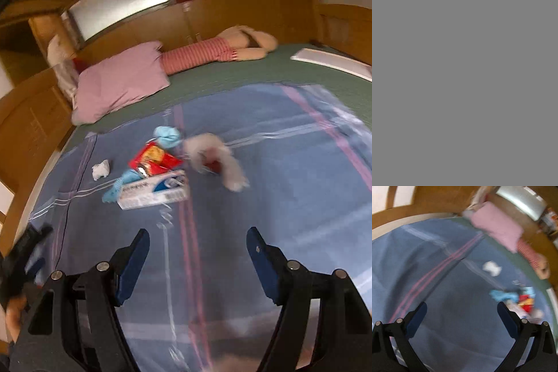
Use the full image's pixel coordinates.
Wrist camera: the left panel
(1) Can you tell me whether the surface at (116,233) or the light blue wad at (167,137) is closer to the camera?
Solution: surface at (116,233)
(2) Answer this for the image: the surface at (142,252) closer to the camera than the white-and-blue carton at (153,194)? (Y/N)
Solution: Y.
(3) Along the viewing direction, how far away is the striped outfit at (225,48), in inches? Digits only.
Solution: 28.3
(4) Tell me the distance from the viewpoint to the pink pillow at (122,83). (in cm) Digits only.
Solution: 70.5
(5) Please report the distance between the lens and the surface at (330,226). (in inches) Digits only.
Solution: 7.0
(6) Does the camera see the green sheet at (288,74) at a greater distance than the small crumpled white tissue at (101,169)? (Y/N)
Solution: Y.
